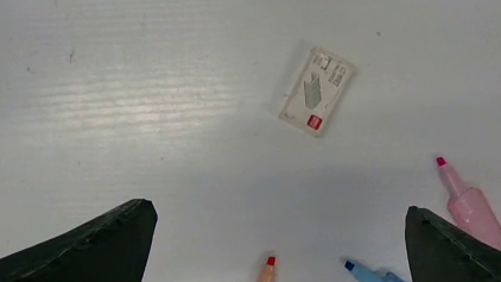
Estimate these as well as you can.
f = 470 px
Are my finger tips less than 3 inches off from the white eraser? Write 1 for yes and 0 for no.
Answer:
0
